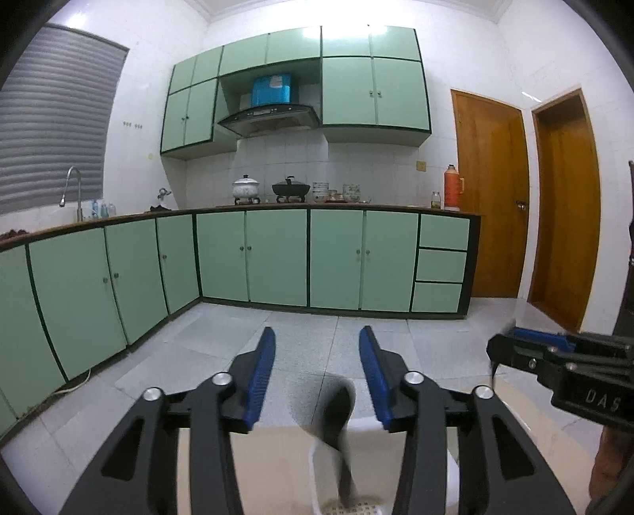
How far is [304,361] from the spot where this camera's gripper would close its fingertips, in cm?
114.8

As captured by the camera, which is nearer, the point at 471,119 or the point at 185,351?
the point at 185,351

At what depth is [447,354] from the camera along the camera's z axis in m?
1.173

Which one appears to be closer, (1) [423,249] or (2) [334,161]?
(1) [423,249]

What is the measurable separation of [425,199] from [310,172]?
1032 mm

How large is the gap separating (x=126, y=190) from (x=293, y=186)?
1.419 m

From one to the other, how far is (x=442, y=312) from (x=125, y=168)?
2.733 m

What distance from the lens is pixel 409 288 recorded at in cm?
157.3

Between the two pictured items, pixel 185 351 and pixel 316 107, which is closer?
pixel 185 351

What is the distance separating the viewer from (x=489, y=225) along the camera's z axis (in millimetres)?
1810

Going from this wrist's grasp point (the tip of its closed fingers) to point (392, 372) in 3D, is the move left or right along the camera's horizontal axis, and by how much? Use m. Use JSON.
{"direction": "right", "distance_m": 0.029}

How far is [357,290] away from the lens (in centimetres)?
164.8

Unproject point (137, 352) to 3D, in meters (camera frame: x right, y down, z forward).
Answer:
(-1.055, 0.490, 1.081)

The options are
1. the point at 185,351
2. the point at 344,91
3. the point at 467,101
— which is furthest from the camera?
the point at 467,101

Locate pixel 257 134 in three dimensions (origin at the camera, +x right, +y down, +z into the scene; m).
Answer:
(-0.555, -1.265, 1.966)

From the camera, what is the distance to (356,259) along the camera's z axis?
1.595 meters

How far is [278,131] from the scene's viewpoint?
6.391 feet

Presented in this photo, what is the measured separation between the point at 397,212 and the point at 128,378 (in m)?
1.835

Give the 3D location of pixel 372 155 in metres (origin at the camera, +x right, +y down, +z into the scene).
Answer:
(0.477, -0.971, 1.875)

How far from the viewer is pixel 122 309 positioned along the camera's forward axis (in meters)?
1.025

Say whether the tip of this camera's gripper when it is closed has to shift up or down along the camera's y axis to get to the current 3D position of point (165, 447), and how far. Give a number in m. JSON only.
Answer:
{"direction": "down", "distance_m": 0.020}

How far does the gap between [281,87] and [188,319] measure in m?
1.971

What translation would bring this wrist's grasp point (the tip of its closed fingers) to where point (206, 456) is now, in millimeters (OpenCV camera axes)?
(-28, 13, -87)

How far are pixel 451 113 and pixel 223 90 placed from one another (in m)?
2.070

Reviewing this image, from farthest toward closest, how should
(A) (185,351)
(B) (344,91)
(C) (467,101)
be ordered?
(C) (467,101)
(B) (344,91)
(A) (185,351)

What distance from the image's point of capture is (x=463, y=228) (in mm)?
1400

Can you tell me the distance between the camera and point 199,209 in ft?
5.688
